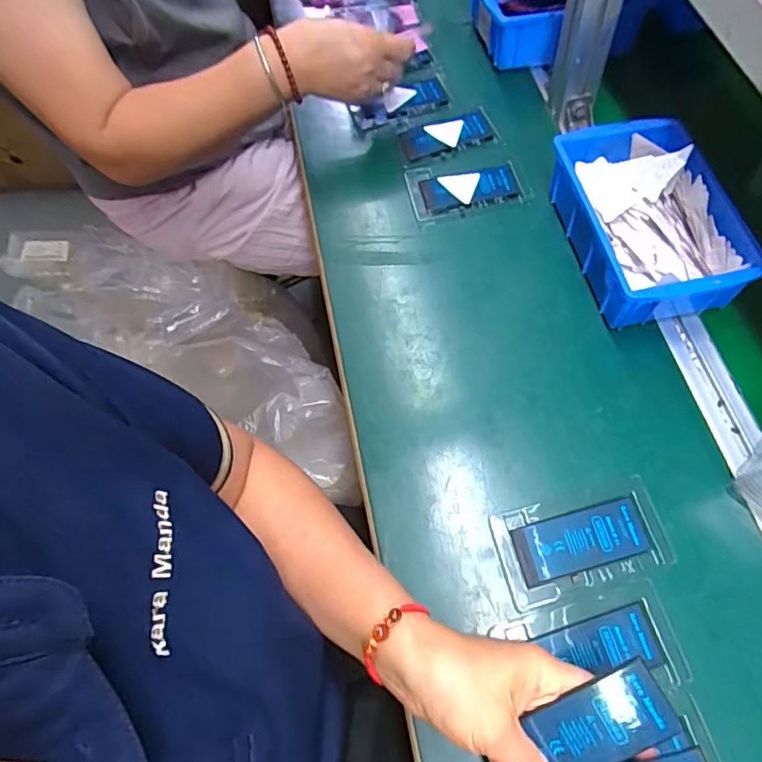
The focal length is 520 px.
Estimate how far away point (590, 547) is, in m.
0.40
